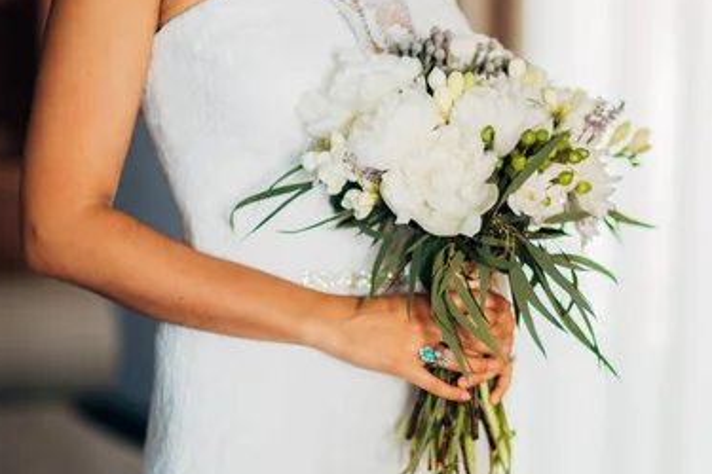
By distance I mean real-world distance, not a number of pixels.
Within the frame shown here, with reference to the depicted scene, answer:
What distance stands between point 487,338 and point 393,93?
0.28m

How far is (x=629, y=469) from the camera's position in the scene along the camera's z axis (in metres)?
2.98

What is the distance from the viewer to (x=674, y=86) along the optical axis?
278 cm

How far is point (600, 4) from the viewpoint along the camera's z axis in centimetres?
292

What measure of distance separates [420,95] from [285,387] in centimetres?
41

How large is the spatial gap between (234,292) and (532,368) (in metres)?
1.64

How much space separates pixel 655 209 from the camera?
283 cm

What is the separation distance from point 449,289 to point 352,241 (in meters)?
0.14

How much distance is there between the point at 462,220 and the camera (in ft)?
4.93

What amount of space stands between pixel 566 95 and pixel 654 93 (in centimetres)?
126

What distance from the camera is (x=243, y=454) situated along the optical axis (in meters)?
1.72

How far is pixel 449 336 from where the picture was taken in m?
1.58

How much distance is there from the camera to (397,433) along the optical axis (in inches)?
70.2

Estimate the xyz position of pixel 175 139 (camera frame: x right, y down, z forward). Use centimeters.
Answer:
(-21, -11, 171)

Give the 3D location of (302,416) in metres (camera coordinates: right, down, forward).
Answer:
(-0.06, 0.21, 1.73)

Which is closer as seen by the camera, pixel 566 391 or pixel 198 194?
pixel 198 194

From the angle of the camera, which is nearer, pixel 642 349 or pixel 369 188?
pixel 369 188

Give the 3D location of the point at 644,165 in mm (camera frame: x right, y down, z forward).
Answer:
(557, -138, 2835)

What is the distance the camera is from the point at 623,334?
2.92m

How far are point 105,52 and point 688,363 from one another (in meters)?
1.59

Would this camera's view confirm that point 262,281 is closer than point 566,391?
Yes
